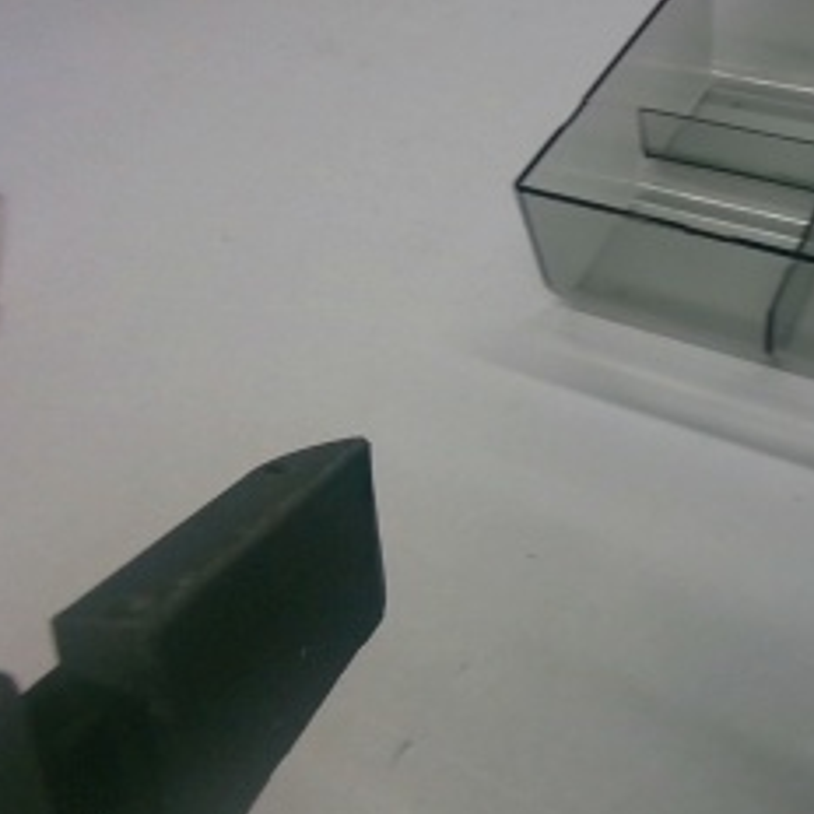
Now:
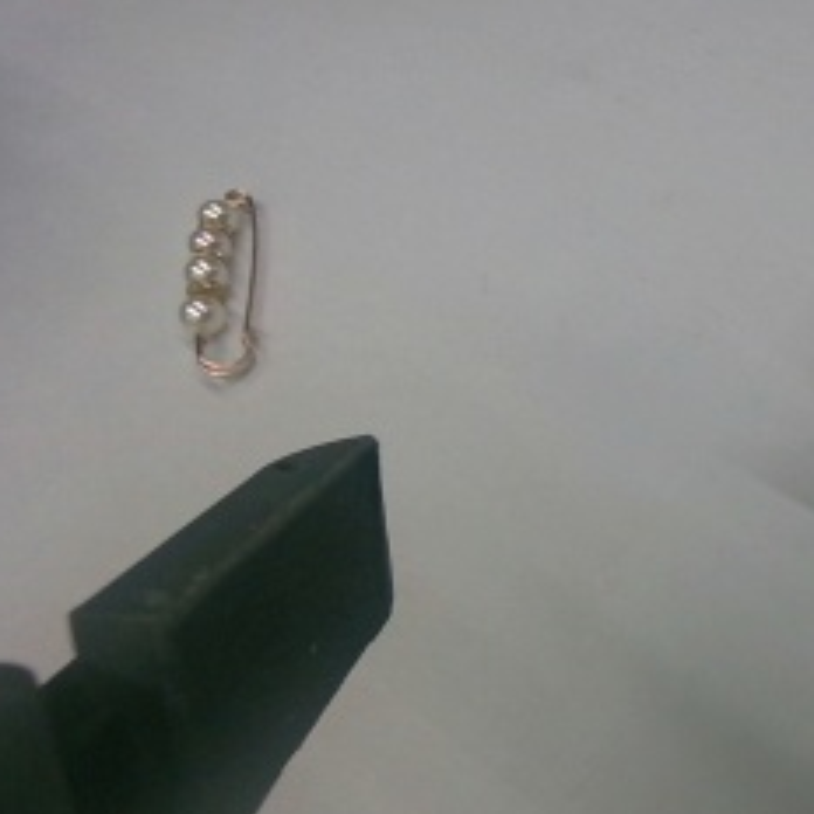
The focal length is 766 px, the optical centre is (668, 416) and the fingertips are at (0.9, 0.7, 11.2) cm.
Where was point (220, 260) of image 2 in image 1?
out of view
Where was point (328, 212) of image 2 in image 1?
[66, 191]
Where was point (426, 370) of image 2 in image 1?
[160, 317]
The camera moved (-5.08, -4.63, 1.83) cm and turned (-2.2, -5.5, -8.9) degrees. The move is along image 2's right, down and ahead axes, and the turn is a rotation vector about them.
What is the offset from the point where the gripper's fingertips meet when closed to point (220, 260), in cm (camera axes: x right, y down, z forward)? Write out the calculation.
Same point in image 1: out of view, so can't triangulate
Depth by eye: about 23.9 cm
Right of the camera = (x - centre x) * depth / focal length = (220 - 668) * 23.9 / 766 = -14.0 cm
Down from the camera = (y - centre y) * depth / focal length = (260 - 416) * 23.9 / 766 = -4.9 cm
Offset = (right, down, depth) - fingertips = (-14.0, -4.9, 23.9) - (0.9, 0.7, 11.2) = (-14.9, -5.6, 12.7) cm
Is that point where the fingertips would close? no
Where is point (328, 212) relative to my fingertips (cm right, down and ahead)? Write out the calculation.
Same point in image 1: (66, 191)
Lens distortion: small
Without the rotation = (66, 191) rotated by (2.2, 5.5, 8.9) degrees = (210, 94)
Parallax in x = 210 - 328 = -118 px
Pixels from centre = 210 - 668 = -458 px
Depth = (focal length * move right - pixels from centre * move ahead) / parallax = (766 * (-5.08) - (-458) * 1.83) / (-118) = (-3891.28 - (-838.14)) / (-118) = -3053.14 / (-118) = 25.9 cm
Right of the camera: about -11.6 cm
Down from the camera: about -6.9 cm
Offset = (right, down, depth) - fingertips = (-11.6, -6.9, 25.9) - (0.9, 0.7, 11.2) = (-12.5, -7.6, 14.7) cm
Is that point where the fingertips would close? no
